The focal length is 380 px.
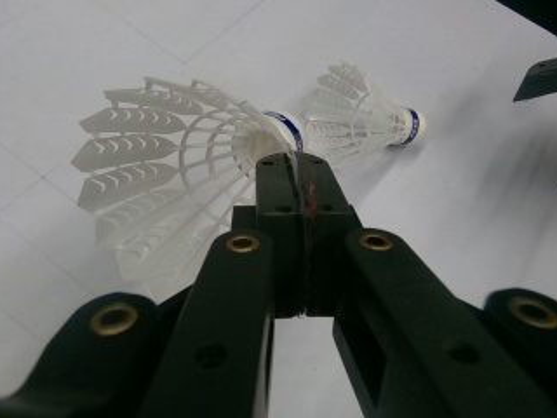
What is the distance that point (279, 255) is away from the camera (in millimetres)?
88

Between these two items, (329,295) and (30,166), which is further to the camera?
(30,166)

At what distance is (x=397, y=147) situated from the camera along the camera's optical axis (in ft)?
0.894

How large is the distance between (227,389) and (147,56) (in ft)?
0.852

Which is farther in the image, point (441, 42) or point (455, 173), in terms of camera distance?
point (441, 42)

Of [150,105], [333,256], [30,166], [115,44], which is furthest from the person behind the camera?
[115,44]

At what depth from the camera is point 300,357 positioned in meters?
0.198

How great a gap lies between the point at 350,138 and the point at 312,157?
0.126 metres

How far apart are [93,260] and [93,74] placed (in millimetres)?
126

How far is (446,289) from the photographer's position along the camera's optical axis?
66 mm

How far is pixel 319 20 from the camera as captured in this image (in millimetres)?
310

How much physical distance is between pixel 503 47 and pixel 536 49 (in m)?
0.036

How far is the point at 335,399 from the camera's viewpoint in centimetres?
19.3

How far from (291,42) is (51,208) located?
20.8 centimetres

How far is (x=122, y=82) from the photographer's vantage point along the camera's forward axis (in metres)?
0.243

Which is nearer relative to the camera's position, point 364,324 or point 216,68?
point 364,324

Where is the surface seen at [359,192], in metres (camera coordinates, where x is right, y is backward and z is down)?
(0.053, -0.250, -0.011)

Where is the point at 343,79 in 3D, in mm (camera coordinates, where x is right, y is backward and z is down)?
(40, -235, -81)

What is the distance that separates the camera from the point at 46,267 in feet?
0.613

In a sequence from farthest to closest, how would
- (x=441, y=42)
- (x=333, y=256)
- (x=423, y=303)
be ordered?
(x=441, y=42)
(x=333, y=256)
(x=423, y=303)

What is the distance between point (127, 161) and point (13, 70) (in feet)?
0.450

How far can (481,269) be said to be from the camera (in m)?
0.247

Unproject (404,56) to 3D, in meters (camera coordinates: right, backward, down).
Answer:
(0.104, -0.313, -0.126)
